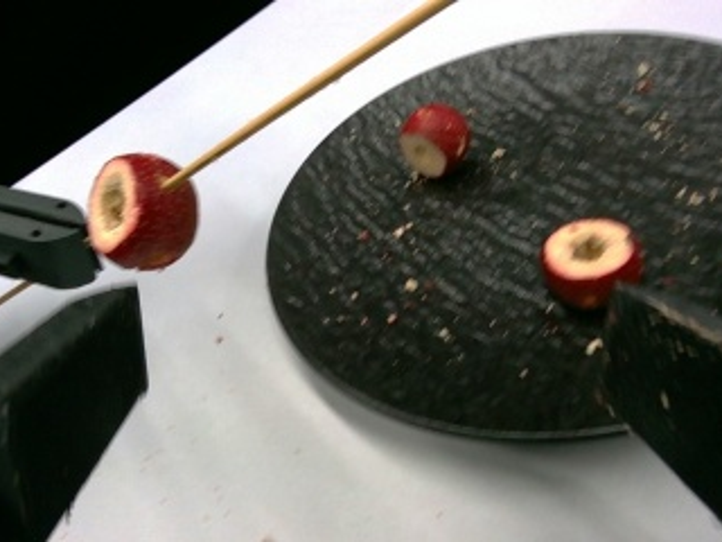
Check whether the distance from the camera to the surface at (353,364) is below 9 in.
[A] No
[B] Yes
[B]
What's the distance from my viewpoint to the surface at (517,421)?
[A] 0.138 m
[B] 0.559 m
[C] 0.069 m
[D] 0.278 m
[A]
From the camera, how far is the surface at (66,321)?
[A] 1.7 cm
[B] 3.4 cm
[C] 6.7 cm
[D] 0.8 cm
[C]
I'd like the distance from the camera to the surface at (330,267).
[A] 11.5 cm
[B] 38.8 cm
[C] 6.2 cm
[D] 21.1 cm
[D]
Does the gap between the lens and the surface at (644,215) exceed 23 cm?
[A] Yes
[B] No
[B]
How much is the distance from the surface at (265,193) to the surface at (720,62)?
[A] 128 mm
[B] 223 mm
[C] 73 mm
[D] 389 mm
[B]
